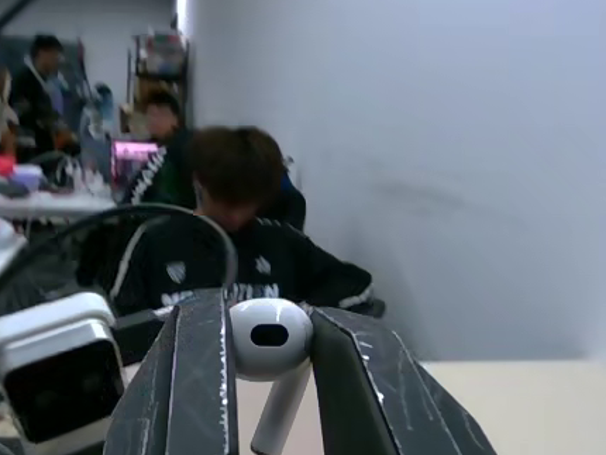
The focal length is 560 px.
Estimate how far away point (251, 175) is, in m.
1.125
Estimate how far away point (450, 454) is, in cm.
6.2
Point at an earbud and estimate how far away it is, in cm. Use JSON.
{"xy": [271, 328], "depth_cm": 9.7}
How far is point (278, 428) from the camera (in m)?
0.119
